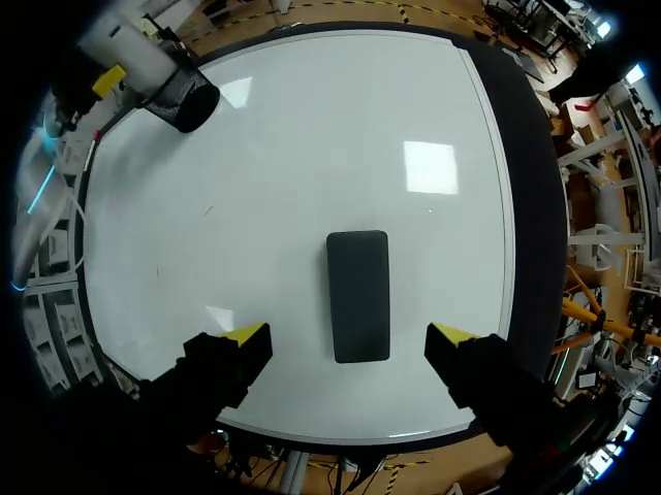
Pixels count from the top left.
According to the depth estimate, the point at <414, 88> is 7.7 inches from the camera.
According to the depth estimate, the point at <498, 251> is 7.6 inches from the camera.
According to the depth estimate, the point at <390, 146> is 7.8 inches from the camera.
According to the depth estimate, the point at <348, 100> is 7.9 inches from the camera.
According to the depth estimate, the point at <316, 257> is 8.1 inches from the camera.
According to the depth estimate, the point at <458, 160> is 7.7 inches from the camera.
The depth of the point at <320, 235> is 8.0 inches.
